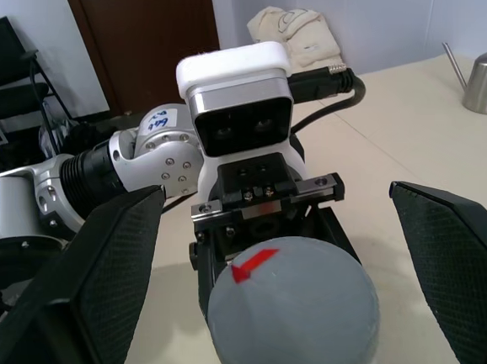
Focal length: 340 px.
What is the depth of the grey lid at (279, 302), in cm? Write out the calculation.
Real size ≈ 4.9 cm
Endpoints: (209, 302), (378, 302)
Size in pixels = 378 − 209 = 169 px
Distance from the camera = focal length × real size / size in pixels = 340 × 4.9 / 169 = 9.9 cm
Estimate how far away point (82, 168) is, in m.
0.23
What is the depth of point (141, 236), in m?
0.08
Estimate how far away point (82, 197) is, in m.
0.23
